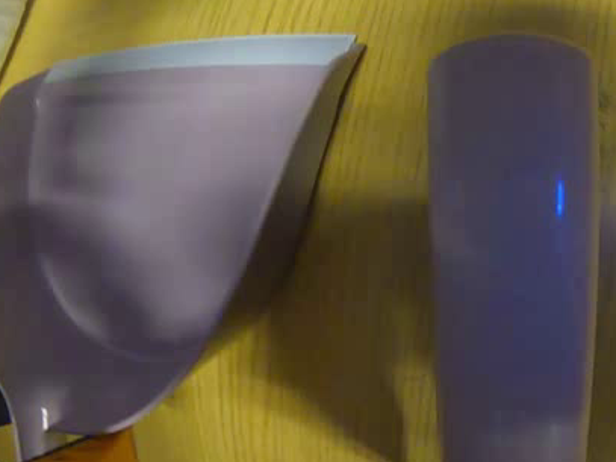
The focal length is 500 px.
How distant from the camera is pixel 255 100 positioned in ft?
0.537

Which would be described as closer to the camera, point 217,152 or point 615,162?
point 615,162

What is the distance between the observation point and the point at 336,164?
157 millimetres

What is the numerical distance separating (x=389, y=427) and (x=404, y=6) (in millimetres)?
158

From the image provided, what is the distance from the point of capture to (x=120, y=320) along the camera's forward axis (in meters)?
0.198

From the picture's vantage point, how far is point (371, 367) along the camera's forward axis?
0.158 metres

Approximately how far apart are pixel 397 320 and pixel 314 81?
9.0cm

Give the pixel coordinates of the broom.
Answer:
(512,320)

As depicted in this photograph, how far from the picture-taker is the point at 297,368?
0.562 ft

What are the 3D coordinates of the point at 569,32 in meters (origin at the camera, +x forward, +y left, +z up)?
(0.122, -0.068, 0.070)

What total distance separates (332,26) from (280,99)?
1.25 inches

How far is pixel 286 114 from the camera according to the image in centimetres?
15.8

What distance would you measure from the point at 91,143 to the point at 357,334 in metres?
0.145

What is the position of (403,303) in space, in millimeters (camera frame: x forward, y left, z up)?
(152, -30, -25)

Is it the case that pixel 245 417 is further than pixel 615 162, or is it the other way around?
pixel 245 417

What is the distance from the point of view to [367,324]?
158 mm

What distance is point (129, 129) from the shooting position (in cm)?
18.9
